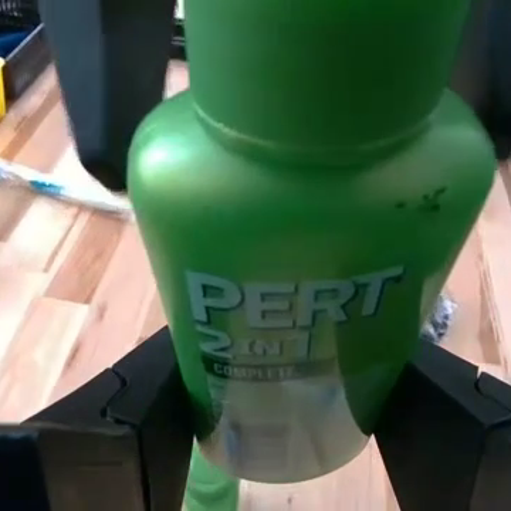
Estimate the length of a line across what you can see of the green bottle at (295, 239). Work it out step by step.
True size ≈ 4.0 cm
Endpoints: (150, 264), (482, 208)
Size in the image = √((482 - 150)² + (264 - 208)²) = 337 px
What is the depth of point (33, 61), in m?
0.526
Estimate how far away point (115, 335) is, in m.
0.333
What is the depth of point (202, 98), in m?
0.046
